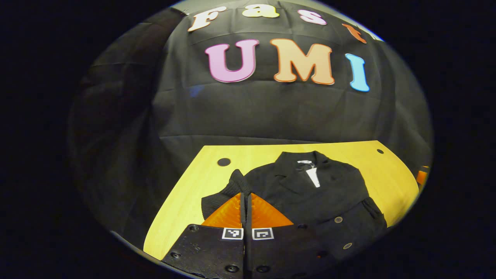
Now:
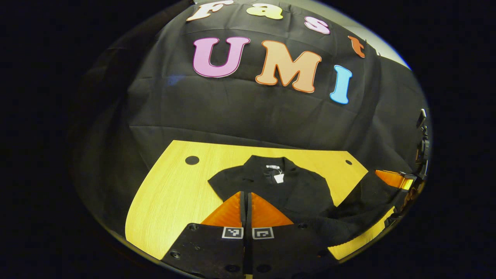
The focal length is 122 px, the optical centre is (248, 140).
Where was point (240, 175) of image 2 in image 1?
[272, 172]
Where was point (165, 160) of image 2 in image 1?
[196, 164]
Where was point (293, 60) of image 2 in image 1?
[305, 55]
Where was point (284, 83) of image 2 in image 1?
[303, 78]
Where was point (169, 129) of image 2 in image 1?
[199, 136]
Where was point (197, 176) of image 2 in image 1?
[230, 176]
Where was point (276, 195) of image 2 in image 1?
[309, 189]
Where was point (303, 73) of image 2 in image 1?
[319, 66]
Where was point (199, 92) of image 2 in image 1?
[223, 98]
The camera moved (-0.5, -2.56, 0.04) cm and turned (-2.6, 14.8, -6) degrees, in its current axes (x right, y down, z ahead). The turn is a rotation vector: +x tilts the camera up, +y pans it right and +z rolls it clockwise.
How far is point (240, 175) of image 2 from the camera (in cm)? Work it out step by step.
Same point in image 1: (272, 172)
Lens distortion: too large to triangulate
Estimated depth ≈ 35.5 cm
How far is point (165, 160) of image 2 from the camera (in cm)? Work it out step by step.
Same point in image 1: (196, 164)
Lens distortion: too large to triangulate
Estimated depth ≈ 36.0 cm
